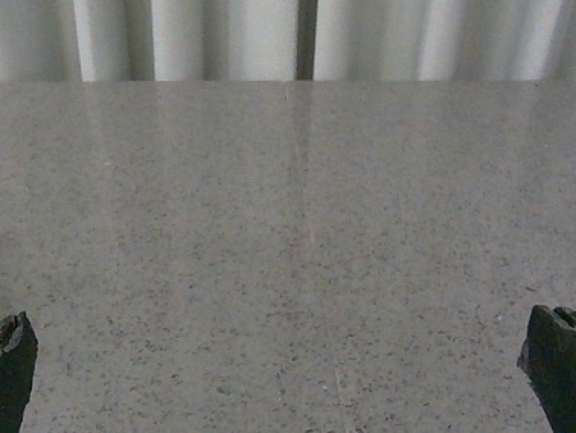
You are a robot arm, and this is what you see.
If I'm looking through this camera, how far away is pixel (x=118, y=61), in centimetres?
66.7 centimetres.
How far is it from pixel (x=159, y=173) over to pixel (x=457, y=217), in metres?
0.225 metres.
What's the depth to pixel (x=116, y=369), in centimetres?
29.9 centimetres.
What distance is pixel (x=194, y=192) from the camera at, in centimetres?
45.1 centimetres.
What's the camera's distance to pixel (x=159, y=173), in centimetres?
47.3 centimetres.
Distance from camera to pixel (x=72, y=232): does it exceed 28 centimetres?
Yes.
